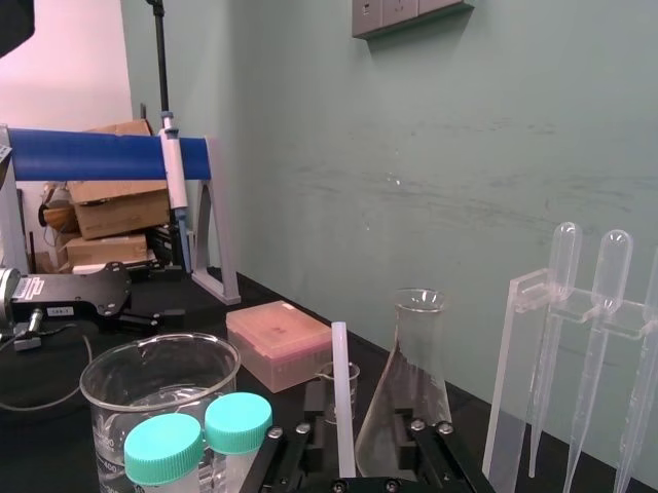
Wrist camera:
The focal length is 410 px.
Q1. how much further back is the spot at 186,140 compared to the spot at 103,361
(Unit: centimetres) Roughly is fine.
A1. 38 cm

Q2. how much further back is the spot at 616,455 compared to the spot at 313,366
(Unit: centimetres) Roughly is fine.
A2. 11 cm

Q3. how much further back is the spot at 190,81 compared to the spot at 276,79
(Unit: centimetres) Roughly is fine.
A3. 46 cm

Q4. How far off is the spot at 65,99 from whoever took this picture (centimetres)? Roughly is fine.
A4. 215 cm

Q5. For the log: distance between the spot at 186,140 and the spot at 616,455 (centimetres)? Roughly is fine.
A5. 79 cm

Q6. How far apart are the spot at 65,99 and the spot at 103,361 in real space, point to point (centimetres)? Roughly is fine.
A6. 245 cm

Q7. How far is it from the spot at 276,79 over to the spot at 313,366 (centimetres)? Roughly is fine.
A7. 90 cm

